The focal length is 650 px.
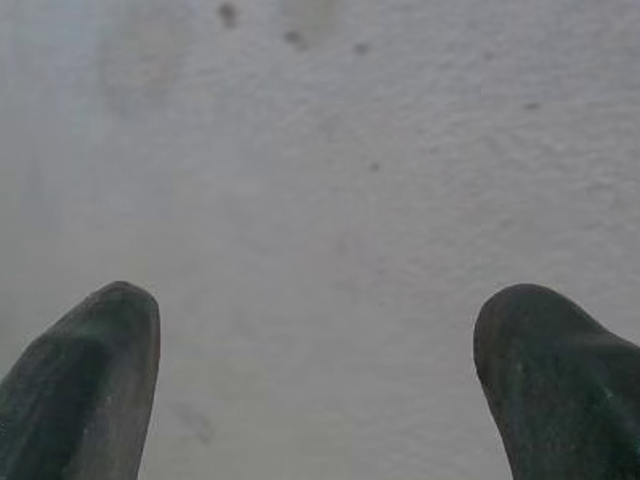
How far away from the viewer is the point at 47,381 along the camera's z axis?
0.065 meters

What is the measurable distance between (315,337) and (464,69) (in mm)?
106

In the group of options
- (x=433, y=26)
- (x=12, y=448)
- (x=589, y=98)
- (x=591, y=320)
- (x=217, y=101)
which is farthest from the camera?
(x=217, y=101)

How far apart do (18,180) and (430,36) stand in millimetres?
324

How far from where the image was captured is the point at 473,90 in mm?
165

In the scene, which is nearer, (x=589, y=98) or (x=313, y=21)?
(x=589, y=98)

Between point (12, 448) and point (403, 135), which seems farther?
point (403, 135)

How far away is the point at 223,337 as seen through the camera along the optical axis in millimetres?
271

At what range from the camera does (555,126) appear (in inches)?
5.98

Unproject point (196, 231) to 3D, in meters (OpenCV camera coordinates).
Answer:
(-0.052, -0.003, 0.268)

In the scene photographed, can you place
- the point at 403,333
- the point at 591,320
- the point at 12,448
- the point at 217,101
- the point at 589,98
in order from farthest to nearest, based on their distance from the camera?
the point at 217,101
the point at 403,333
the point at 589,98
the point at 591,320
the point at 12,448

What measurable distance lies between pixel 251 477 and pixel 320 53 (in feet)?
0.599

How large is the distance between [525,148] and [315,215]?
0.077 m

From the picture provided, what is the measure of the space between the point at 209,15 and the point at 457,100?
0.108 metres

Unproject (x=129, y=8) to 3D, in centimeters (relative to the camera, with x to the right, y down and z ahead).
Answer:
(-7.9, -9.6, 26.9)

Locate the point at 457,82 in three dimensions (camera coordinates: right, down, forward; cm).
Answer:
(3.4, -3.9, 16.8)

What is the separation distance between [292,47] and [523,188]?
0.289 feet

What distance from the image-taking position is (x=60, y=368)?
2.65 inches

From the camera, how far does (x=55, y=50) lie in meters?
0.326

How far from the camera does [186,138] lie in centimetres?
25.9

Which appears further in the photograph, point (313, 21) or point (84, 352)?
point (313, 21)

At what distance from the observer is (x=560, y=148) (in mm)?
152

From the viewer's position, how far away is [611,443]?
0.066 meters
